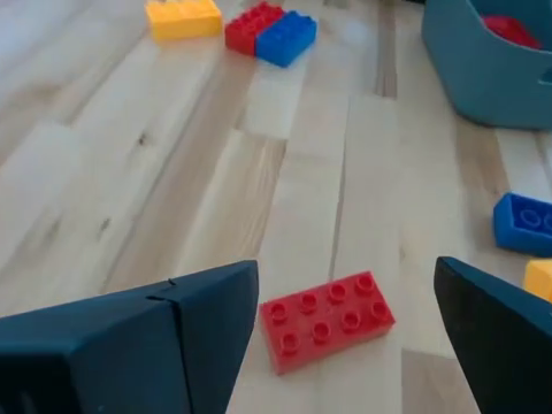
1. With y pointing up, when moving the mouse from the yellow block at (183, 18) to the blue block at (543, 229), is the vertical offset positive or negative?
negative
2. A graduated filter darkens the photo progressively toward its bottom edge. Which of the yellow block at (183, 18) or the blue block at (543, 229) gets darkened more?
the blue block
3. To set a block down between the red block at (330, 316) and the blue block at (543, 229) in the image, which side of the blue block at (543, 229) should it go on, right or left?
left
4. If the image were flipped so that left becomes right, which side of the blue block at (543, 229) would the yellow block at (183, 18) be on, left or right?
right
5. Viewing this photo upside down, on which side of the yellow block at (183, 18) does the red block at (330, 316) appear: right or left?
left
